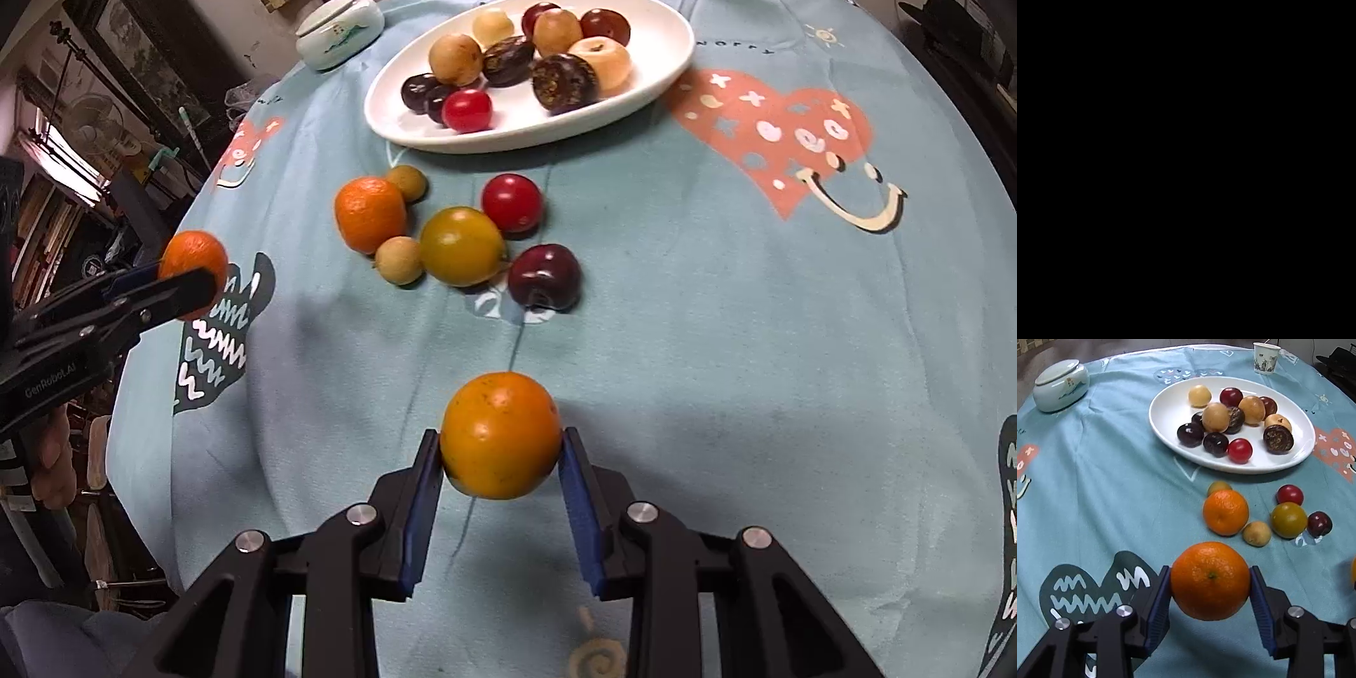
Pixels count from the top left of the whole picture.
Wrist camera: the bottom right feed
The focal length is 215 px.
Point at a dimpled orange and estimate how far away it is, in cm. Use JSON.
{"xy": [1210, 580], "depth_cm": 9.9}
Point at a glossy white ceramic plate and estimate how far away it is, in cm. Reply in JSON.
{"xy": [1300, 458], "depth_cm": 24.6}
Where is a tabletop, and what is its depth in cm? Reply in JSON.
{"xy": [1098, 490], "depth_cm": 23.5}
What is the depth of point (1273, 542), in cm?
22.6
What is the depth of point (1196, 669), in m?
0.153
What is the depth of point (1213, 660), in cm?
15.8
